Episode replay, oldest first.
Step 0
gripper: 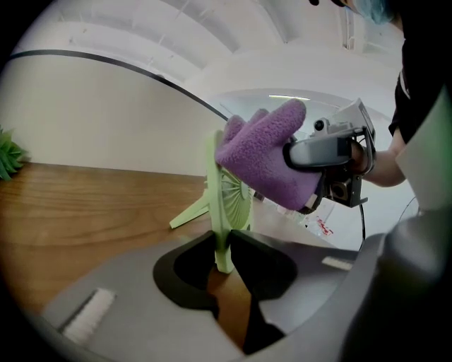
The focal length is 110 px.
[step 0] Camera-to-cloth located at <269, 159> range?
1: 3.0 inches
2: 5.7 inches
1

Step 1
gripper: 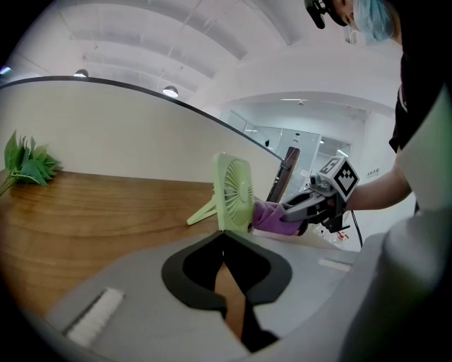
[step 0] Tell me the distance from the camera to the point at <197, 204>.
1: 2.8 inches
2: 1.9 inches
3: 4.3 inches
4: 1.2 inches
3

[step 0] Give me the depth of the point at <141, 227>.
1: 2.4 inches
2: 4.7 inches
2

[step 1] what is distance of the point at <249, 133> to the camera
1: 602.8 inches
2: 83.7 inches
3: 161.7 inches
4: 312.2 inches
3

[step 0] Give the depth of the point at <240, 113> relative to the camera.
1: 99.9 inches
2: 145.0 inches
2

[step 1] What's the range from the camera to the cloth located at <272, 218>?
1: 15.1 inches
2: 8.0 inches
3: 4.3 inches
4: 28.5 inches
2

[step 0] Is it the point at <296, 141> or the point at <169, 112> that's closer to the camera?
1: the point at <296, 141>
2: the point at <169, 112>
1

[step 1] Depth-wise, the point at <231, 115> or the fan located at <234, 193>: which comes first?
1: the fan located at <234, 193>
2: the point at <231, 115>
1

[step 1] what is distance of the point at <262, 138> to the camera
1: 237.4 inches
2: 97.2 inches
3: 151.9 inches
3

